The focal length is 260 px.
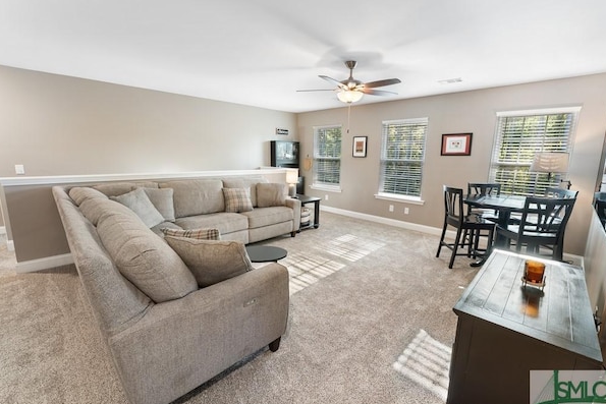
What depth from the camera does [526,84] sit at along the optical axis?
3463mm

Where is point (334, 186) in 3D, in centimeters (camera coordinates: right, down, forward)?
(76, -37, 618)

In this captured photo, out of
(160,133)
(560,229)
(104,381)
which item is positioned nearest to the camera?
(104,381)

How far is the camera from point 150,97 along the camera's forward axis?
4498 mm

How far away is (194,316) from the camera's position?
129cm

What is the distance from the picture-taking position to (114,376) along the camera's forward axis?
1.62m

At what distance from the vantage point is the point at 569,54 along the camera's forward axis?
8.14ft

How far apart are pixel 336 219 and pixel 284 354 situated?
3.88m

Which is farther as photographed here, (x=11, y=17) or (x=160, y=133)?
(x=160, y=133)

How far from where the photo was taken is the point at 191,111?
5.01m

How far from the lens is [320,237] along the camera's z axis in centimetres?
428

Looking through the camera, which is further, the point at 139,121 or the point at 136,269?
the point at 139,121

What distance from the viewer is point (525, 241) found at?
2.69 metres

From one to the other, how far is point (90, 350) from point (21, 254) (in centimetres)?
199

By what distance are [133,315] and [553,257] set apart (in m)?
3.92

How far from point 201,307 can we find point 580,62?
167 inches

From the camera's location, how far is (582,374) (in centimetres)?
109

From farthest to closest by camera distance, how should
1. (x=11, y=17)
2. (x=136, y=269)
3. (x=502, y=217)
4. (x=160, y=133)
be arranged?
(x=160, y=133) > (x=502, y=217) > (x=11, y=17) > (x=136, y=269)

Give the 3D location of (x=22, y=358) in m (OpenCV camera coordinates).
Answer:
(-1.82, 1.02, 1.75)

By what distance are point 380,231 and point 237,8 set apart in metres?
3.86

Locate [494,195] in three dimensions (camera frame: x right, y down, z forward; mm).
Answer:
(2671, -89, 3560)

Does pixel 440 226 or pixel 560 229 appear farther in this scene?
pixel 440 226

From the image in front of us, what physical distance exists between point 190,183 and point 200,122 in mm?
1979
